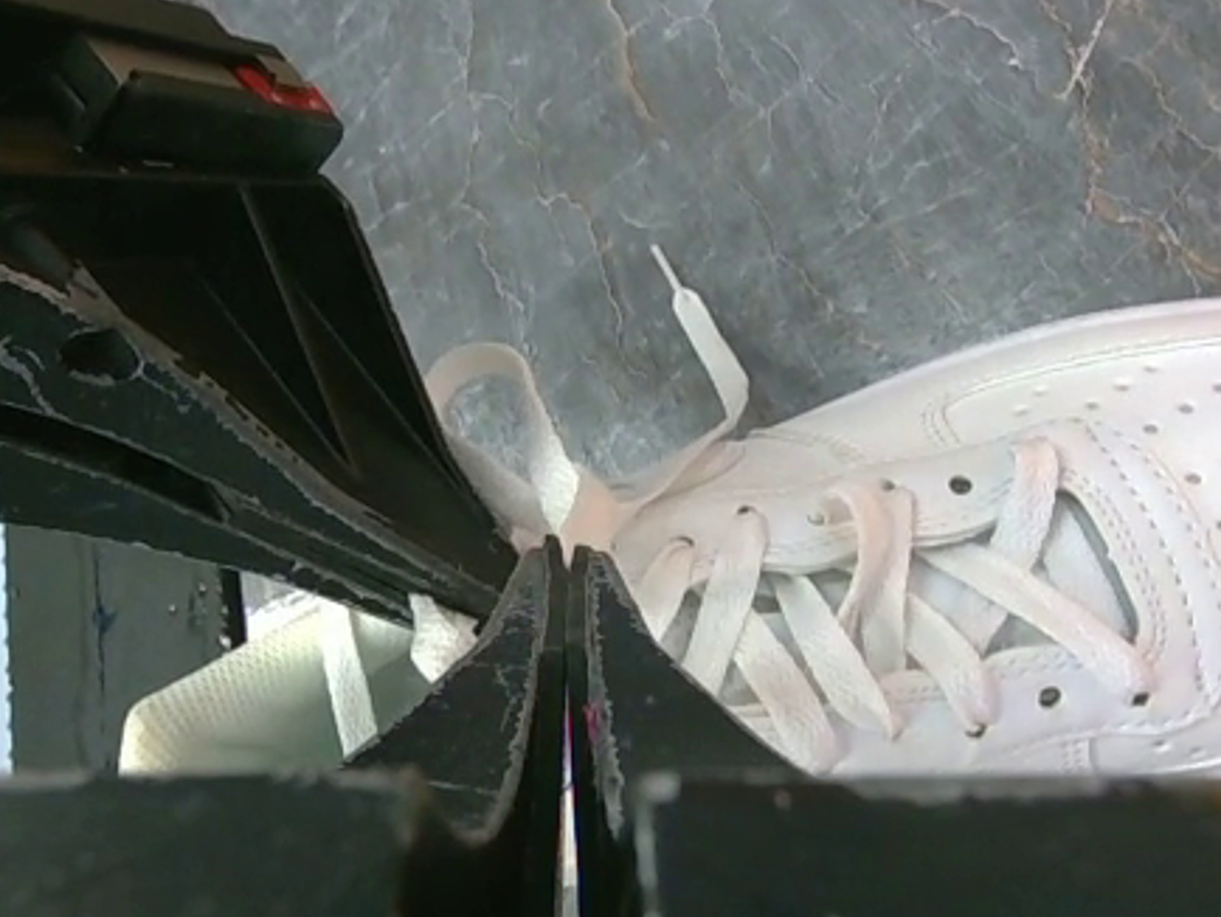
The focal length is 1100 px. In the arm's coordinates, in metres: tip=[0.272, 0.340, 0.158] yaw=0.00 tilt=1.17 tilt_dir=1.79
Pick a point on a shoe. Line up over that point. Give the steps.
Shoe: at (1143, 538)
Going straight down, the gripper lands at: (702, 606)
Error right in the image ≈ 0.069 m
Error up in the image ≈ 0.010 m
Image right, in the arm's axes = (cos(yaw), sin(yaw)) = (cos(0.00), sin(0.00)) = (1.000, 0.000)
Image up, in the arm's axes = (-sin(yaw), cos(yaw)) = (0.000, 1.000)
Move = error right × image right + error up × image up = 0.069 × (1.000, 0.000) + 0.010 × (0.000, 1.000) = (0.069, 0.010) m
Target = tip + move = (0.272, 0.340) + (0.069, 0.010) = (0.341, 0.350) m
Length of the move = √(0.069² + 0.010²) = 0.070 m
Lined up already (within 0.02 m)? 0.070 ≥ 0.02, so no
